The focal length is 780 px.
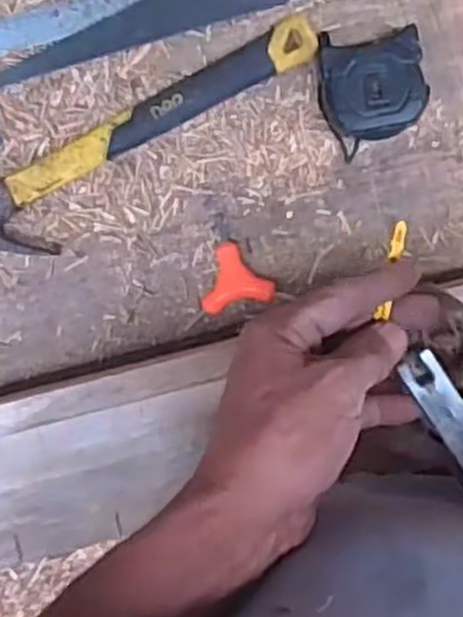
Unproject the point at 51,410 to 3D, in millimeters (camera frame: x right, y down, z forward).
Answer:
(-140, 79, 622)

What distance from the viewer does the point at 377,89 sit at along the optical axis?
61.2cm

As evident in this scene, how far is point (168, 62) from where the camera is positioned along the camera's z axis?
0.66 metres

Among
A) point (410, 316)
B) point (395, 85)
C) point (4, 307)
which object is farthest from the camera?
point (4, 307)

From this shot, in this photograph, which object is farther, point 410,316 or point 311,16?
point 311,16

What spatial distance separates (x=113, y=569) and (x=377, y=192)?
413mm

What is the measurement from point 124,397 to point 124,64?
0.28 m

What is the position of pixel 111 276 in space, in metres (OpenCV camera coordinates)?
(-0.102, -0.028, 0.670)

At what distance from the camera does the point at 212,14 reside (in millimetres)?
656

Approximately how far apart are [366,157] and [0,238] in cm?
31.7

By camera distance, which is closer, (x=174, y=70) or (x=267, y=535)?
(x=267, y=535)

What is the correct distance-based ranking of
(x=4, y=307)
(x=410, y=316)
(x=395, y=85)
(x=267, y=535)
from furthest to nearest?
(x=4, y=307), (x=395, y=85), (x=410, y=316), (x=267, y=535)

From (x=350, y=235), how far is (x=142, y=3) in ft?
0.88

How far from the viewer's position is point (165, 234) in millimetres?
666

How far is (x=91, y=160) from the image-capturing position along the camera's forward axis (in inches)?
25.29

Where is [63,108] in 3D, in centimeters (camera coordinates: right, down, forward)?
(-14.4, -17.1, 65.8)

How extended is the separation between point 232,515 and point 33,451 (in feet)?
1.09

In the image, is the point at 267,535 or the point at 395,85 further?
the point at 395,85

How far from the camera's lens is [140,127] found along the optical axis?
0.64 meters

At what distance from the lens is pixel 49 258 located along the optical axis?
0.67 metres

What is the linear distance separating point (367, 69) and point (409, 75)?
33 millimetres

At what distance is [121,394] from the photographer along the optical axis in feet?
2.05

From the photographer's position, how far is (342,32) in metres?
0.65
